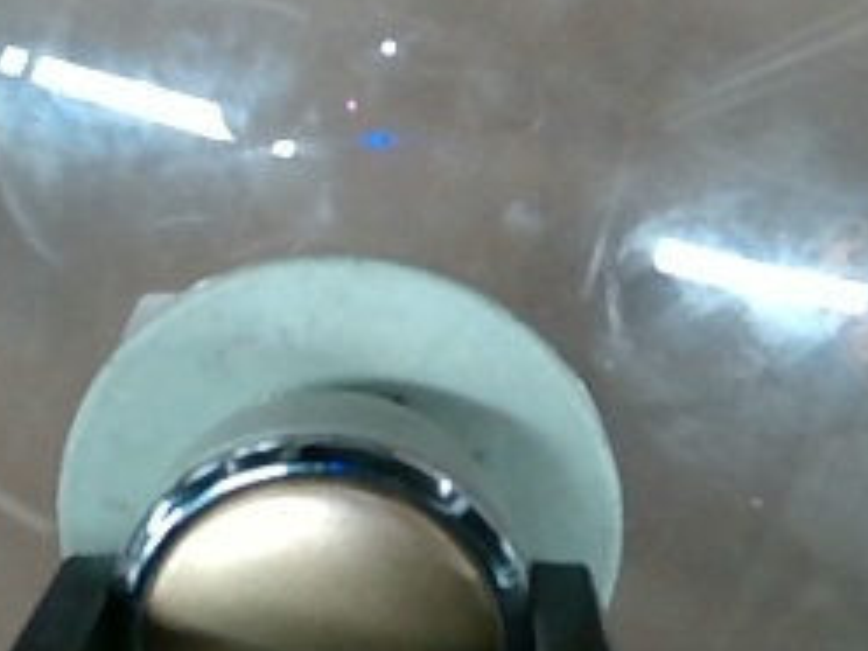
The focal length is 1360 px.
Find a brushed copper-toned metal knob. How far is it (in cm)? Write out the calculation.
Pixel: (316, 624)
Edge pixels: (124, 628), (530, 628)
Size in the image = 530 - 124 = 406 px
Physical size ~ 4.3 cm
Depth = focal length * physical size / size in the image = 1360 * 4.3 / 406 = 14.4 cm
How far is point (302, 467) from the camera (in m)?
0.144
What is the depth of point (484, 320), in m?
0.164
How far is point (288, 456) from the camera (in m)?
0.145
